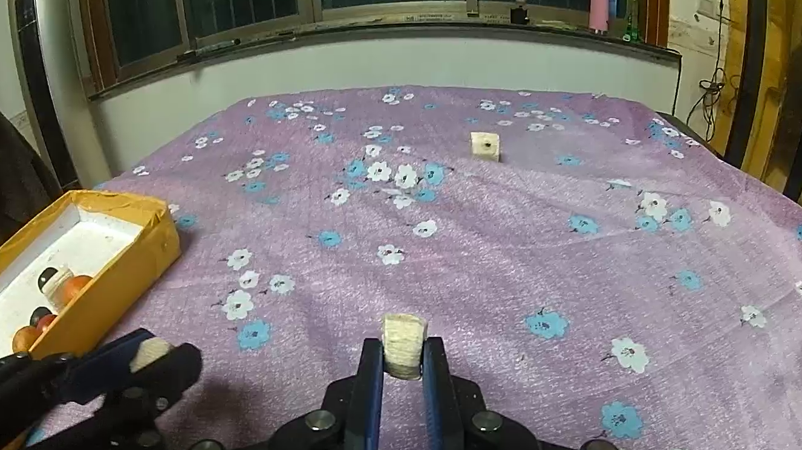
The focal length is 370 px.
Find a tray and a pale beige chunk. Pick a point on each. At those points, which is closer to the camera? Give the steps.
Tray: at (156, 245), depth ≈ 23.1 cm
Pale beige chunk: at (402, 352), depth ≈ 11.1 cm
Compare the depths: 11.1 < 23.1
Closer to the camera: pale beige chunk
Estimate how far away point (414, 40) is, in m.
1.072
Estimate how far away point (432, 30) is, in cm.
104.3
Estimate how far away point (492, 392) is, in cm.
15.7
